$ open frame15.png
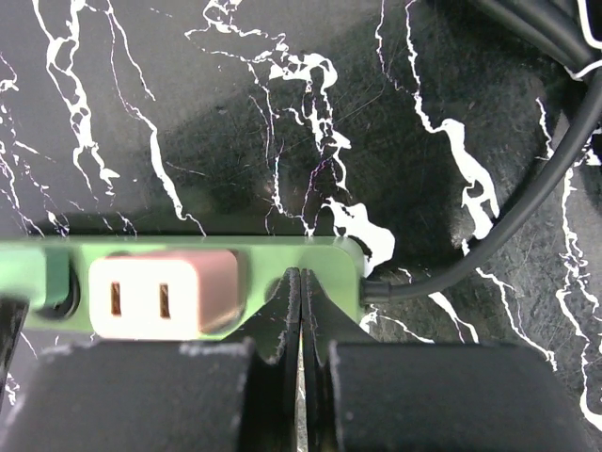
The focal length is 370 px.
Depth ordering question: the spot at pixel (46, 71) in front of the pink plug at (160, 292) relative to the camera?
no
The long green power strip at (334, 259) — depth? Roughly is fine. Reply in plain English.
It's roughly 15 centimetres from the lens.
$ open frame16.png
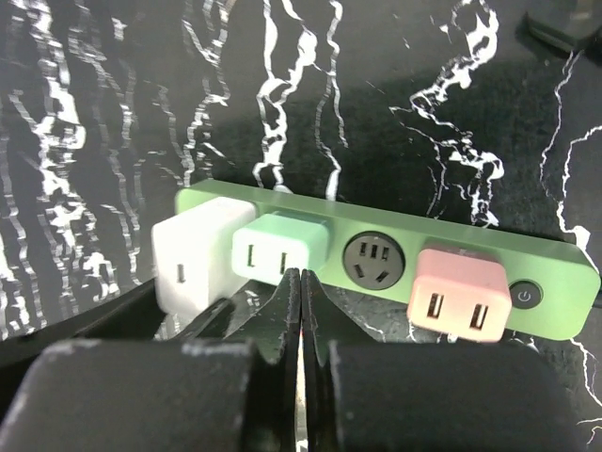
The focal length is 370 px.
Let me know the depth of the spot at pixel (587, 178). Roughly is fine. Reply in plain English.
Maybe 20 centimetres.
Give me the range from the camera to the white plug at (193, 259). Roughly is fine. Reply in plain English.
I'd say 19 centimetres.
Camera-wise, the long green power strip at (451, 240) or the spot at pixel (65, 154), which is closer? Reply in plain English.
the long green power strip at (451, 240)
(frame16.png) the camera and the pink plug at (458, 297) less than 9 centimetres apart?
no
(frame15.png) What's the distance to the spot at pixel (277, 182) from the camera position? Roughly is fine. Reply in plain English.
18 centimetres, roughly.
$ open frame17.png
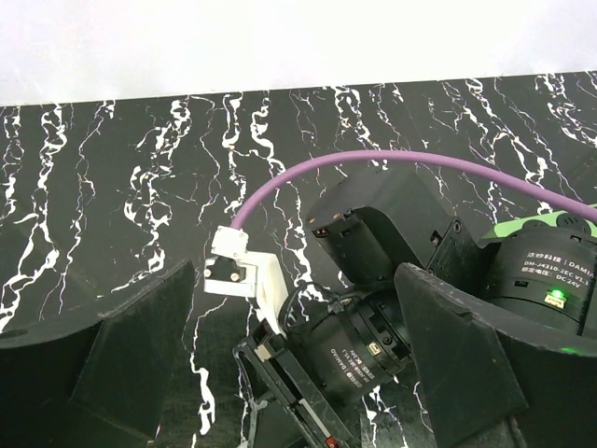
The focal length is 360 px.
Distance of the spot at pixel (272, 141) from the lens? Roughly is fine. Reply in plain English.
I'd estimate 48 centimetres.
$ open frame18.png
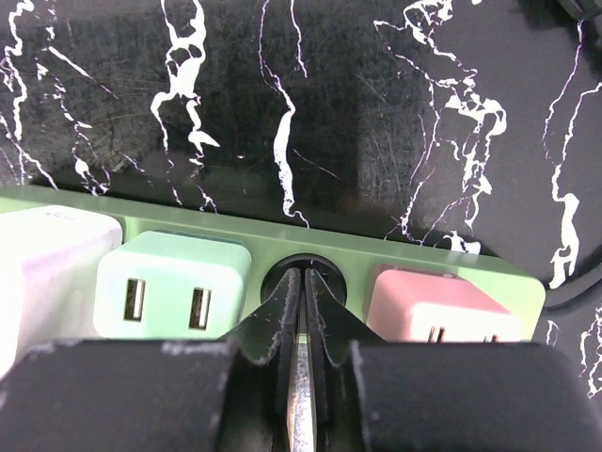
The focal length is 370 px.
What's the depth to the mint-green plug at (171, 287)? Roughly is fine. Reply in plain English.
Roughly 11 centimetres.
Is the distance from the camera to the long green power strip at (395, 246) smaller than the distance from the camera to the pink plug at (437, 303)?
no
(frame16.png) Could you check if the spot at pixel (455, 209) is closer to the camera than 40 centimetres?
yes
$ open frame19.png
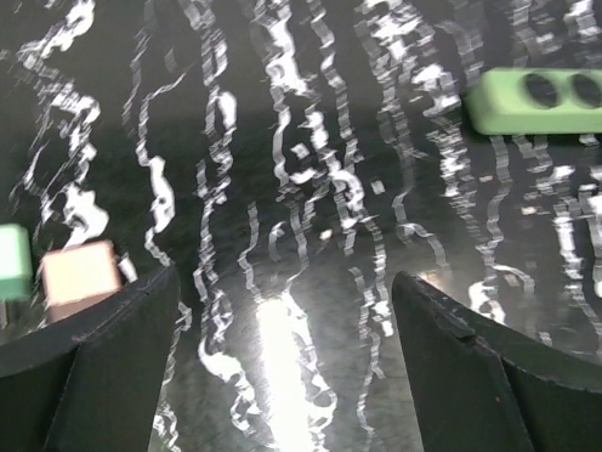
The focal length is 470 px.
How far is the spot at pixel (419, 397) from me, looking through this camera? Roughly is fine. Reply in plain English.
Roughly 12 centimetres from the viewpoint.
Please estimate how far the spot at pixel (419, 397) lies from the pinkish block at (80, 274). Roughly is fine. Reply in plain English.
Around 24 centimetres, point to point.
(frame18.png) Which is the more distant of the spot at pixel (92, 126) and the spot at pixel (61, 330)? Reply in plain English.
It would be the spot at pixel (92, 126).
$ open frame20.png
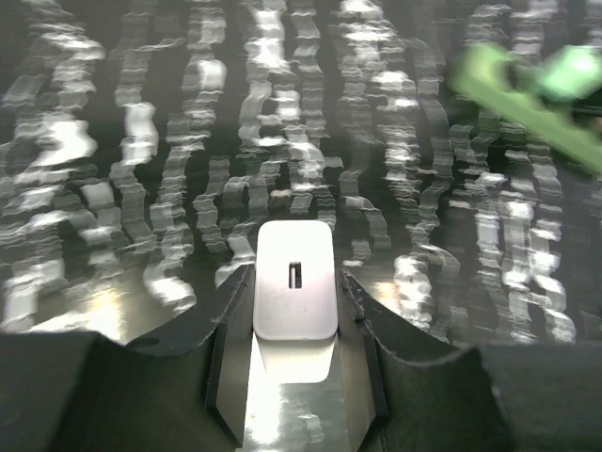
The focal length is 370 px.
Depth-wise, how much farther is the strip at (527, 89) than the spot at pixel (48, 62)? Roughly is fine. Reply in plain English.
That's about 11 centimetres.
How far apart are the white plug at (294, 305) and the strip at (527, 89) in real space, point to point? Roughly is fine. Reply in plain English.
Estimated: 41 centimetres.
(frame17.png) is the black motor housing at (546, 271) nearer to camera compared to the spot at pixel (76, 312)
no
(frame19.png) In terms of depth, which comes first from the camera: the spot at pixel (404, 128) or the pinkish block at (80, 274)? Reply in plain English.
Closer: the pinkish block at (80, 274)
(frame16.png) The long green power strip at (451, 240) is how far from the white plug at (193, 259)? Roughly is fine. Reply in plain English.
Roughly 13 centimetres.
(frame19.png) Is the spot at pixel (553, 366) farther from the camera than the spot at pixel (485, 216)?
no
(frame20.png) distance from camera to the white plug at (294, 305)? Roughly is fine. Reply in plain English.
Roughly 13 centimetres.
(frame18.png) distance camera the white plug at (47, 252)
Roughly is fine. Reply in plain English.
About 11 centimetres.
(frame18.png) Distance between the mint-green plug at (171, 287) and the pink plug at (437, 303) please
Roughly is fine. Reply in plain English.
roughly 8 centimetres
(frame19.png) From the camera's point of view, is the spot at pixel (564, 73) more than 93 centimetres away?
no
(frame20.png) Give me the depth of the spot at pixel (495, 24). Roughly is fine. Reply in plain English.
43 centimetres from the camera.
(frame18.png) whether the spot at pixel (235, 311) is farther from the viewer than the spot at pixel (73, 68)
no
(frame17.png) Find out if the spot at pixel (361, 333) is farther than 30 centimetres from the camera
no
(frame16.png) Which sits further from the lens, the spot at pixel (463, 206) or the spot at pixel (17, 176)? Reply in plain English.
The spot at pixel (17, 176) is further.
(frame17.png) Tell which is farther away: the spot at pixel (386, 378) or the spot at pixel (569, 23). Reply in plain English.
The spot at pixel (569, 23), by depth.
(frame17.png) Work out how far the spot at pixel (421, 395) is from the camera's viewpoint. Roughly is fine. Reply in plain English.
32 centimetres or so.
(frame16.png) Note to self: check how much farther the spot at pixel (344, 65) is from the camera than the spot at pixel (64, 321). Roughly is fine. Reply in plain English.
The spot at pixel (344, 65) is 6 centimetres farther back.
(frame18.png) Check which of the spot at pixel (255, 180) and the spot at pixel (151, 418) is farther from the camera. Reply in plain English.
The spot at pixel (255, 180) is more distant.
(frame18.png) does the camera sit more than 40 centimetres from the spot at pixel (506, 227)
no
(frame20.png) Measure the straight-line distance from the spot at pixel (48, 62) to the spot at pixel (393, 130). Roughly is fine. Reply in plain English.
Just about 31 centimetres.
